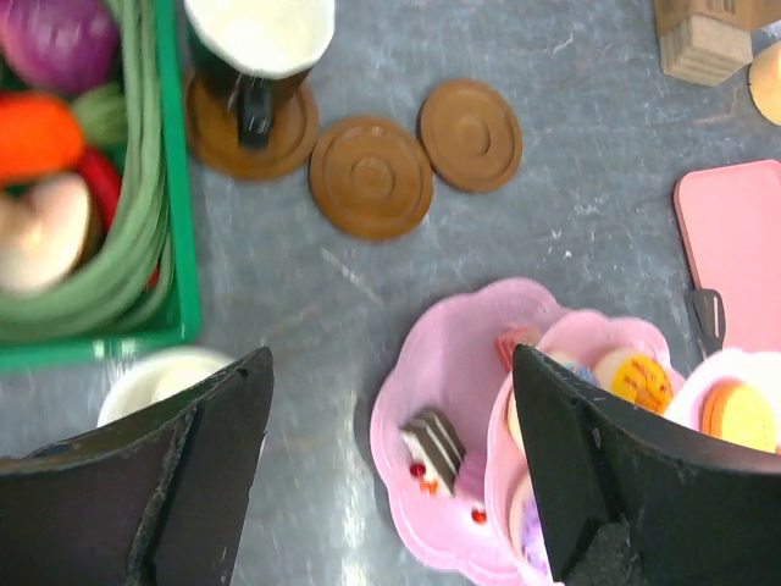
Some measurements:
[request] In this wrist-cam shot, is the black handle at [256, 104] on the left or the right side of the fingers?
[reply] left
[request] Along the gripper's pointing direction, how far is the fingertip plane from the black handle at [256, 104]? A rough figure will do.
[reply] 186 millimetres
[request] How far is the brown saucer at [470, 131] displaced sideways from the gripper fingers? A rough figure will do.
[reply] right: 72 millimetres
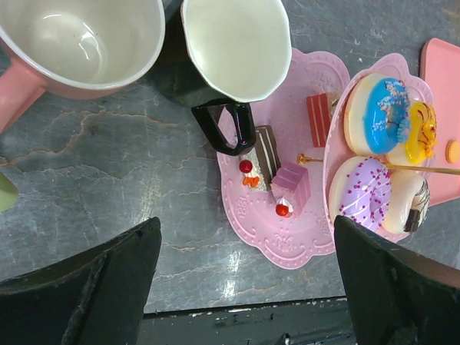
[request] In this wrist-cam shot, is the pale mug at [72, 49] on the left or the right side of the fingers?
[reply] left
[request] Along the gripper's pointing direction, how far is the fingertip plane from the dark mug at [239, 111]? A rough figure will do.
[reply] 92 millimetres
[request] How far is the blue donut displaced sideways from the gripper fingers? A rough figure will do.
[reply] right: 111 millimetres
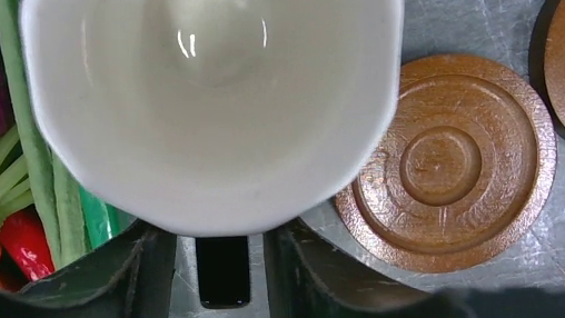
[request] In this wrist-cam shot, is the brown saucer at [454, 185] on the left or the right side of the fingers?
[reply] right
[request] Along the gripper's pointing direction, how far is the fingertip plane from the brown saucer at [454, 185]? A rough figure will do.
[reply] 44 millimetres
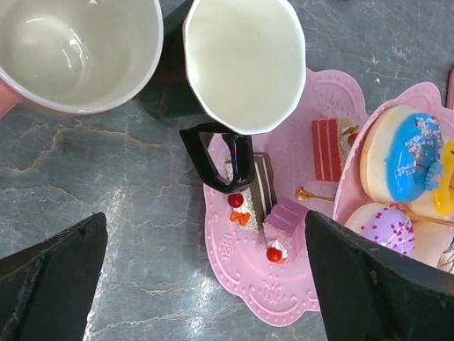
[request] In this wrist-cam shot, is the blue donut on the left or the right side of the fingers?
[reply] right
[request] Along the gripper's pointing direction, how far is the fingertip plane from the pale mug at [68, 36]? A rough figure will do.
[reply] 142 millimetres
